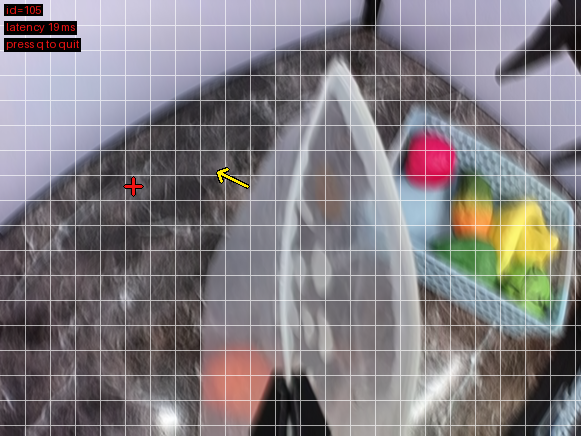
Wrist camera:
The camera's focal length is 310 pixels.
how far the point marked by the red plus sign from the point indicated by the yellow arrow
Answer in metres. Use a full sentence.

The point indicated by the yellow arrow lies at a distance from the point marked by the red plus sign of about 0.130 m.

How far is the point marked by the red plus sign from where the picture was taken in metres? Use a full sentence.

The point marked by the red plus sign lies at roughly 0.423 m from the camera.

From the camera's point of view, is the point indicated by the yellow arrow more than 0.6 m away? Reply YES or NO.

NO.

